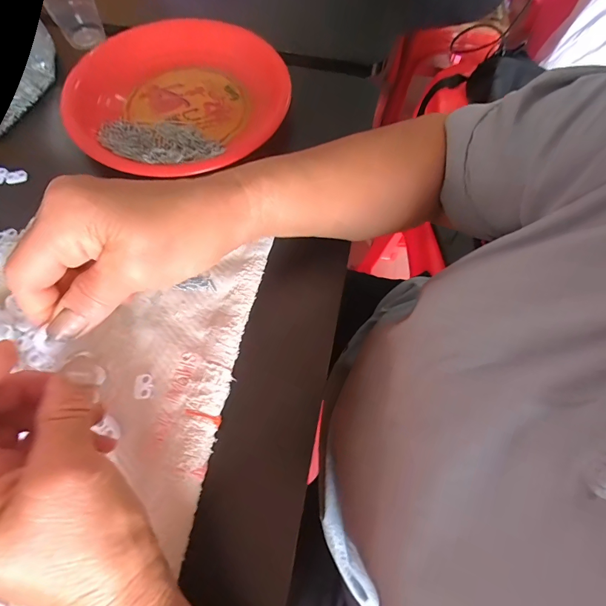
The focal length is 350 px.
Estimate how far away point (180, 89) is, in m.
0.366
